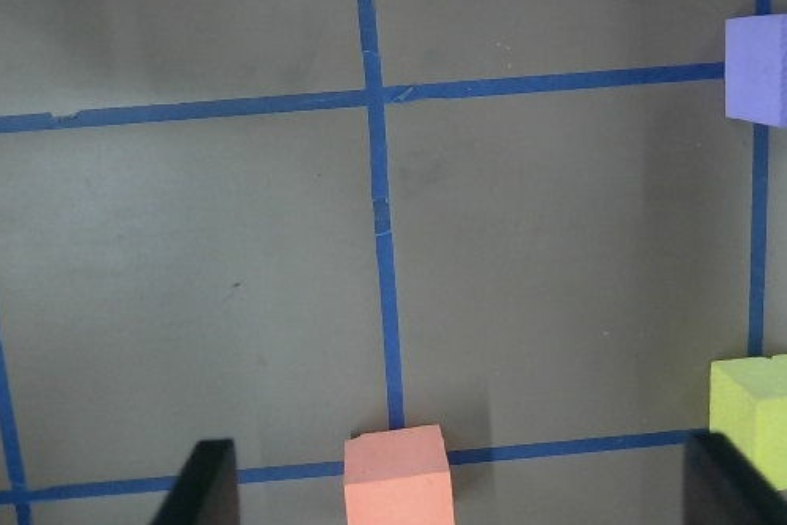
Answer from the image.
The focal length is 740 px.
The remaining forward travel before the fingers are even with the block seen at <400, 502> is 24 centimetres.
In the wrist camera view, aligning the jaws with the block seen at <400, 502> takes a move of 1 centimetre left and 15 centimetres down.
